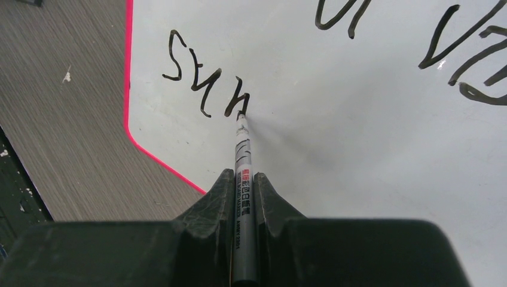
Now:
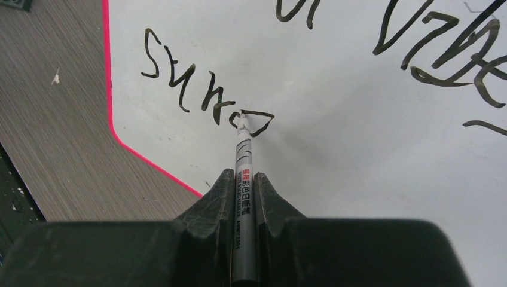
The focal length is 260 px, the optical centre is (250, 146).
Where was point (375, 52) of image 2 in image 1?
[421, 66]
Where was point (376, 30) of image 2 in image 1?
[426, 42]
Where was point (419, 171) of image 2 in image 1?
[456, 189]
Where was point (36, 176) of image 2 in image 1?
[45, 176]
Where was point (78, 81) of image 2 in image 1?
[90, 79]
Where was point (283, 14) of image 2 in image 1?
[322, 22]
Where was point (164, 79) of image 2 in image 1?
[186, 83]
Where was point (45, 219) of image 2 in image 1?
[53, 221]
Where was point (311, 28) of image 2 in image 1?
[352, 37]
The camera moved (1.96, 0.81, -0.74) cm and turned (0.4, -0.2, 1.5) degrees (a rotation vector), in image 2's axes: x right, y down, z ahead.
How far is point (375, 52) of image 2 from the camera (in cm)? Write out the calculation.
Same point in image 1: (421, 66)
Lens distortion: small
Without the rotation = (421, 66) rotated by (-0.4, 0.2, -1.5) degrees = (420, 63)
Shift in x = 420 - 375 = 45 px
Pixels from centre = 420 - 250 = 170 px
Depth = (focal length × move right - pixels from centre × move ahead) / shift = (260 × 1.96 - 170 × (-0.74)) / 45 = (509.6 - (-125.8)) / 45 = 635.4 / 45 = 14.1 cm
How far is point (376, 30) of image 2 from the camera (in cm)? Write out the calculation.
Same point in image 1: (426, 42)
Lens distortion: small
Without the rotation = (426, 42) rotated by (-0.4, 0.2, -1.5) degrees = (424, 39)
Shift in x = 424 - 376 = 48 px
Pixels from centre = 424 - 250 = 174 px
Depth = (focal length × move right - pixels from centre × move ahead) / shift = (260 × 1.96 - 174 × (-0.74)) / 48 = (509.6 - (-128.76)) / 48 = 638.36 / 48 = 13.3 cm
